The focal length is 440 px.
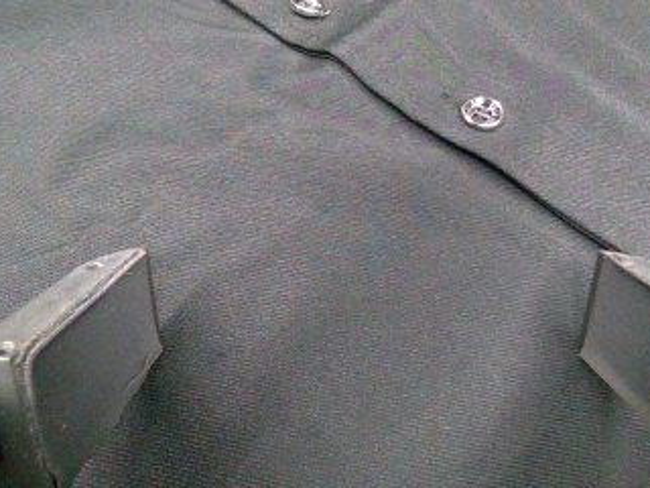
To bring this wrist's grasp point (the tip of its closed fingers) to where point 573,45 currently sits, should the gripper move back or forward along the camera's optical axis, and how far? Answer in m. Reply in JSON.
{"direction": "forward", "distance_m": 0.020}

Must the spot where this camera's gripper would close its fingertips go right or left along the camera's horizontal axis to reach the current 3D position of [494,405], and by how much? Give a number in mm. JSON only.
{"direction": "right", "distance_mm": 23}

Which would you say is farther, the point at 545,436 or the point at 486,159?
the point at 486,159

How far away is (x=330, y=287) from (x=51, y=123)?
91 mm

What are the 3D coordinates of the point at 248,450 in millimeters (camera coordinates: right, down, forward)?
(-15, 40, 86)

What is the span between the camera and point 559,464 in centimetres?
8.4

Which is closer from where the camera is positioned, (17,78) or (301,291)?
(301,291)

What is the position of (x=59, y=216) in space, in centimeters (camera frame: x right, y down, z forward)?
(-6.3, -0.7, 10.6)

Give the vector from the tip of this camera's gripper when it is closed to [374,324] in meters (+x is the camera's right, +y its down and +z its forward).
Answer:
(0.000, 0.010, -0.018)

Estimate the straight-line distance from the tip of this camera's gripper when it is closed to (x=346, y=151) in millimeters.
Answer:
32

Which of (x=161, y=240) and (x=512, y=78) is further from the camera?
(x=512, y=78)

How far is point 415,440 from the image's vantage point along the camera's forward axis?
0.085m

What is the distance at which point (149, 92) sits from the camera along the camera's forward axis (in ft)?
0.413

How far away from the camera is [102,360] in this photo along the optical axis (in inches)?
2.58

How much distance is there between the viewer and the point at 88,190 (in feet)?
0.368

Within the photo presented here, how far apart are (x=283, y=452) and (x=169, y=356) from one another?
2.9 centimetres

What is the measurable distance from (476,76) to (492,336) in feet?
0.249

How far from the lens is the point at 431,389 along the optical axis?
9.0cm

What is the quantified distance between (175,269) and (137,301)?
28mm

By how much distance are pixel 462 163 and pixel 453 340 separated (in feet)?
0.152

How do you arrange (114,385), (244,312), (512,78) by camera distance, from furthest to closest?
(512,78)
(244,312)
(114,385)

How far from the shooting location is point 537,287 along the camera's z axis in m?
0.099

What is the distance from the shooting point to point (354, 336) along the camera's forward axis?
0.094 m

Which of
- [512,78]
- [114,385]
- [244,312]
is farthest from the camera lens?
[512,78]

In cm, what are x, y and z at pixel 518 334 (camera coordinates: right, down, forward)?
(4.2, 2.0, 9.4)

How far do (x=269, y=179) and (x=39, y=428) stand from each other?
73 millimetres

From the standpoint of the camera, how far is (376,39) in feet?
0.435
